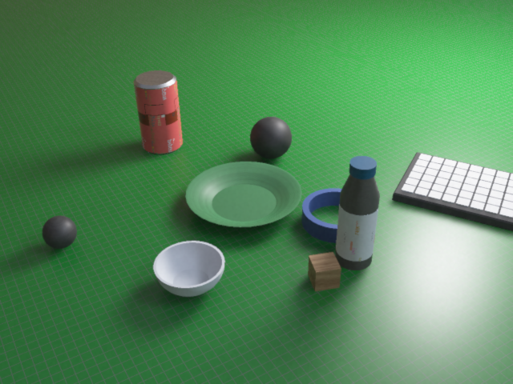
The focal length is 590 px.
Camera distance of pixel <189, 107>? 1103 mm
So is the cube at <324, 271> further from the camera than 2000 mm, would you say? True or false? false
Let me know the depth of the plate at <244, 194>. 856 mm
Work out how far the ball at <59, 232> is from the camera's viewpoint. 739 mm
